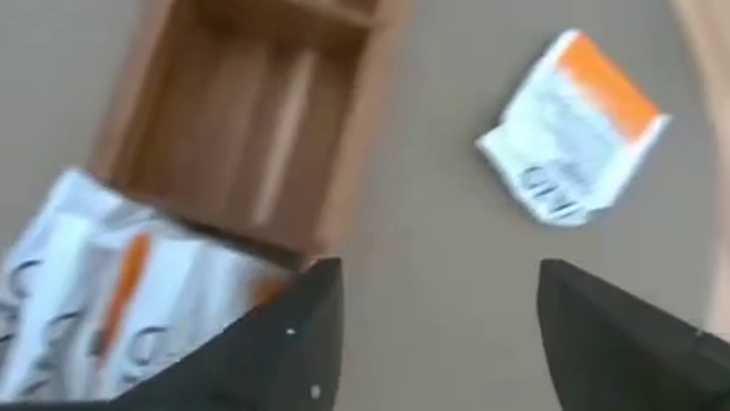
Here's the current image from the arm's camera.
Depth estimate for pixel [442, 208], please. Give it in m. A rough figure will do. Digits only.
0.25
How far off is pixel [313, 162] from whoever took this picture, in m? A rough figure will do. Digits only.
0.23
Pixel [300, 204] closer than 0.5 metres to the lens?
yes
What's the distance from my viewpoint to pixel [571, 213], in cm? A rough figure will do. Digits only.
25
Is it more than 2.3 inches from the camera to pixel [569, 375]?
yes
